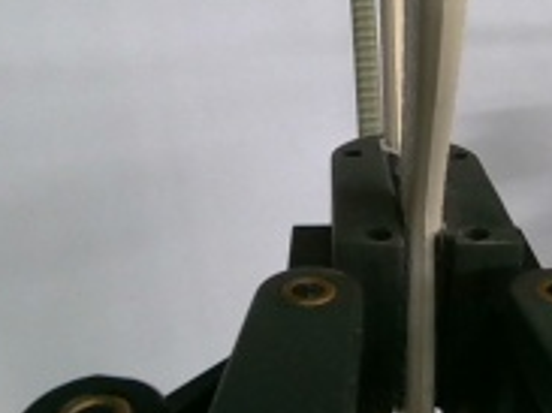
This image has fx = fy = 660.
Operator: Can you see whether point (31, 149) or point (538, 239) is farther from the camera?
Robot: Point (538, 239)
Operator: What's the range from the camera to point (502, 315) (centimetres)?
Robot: 7.8 cm
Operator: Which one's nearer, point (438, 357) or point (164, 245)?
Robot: Point (438, 357)
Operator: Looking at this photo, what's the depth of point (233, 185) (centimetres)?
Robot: 25.2 cm
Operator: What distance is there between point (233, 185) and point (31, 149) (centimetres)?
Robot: 7.1 cm
